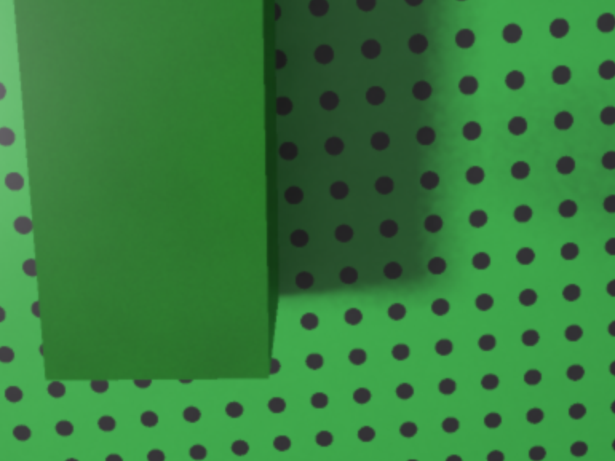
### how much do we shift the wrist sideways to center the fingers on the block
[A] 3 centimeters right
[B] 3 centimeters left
[B] 3 centimeters left

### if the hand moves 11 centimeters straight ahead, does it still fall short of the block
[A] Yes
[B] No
[B] No

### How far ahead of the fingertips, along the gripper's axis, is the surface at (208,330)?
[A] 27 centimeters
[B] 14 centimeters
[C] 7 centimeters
[C] 7 centimeters

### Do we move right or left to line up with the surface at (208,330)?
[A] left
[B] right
[A] left

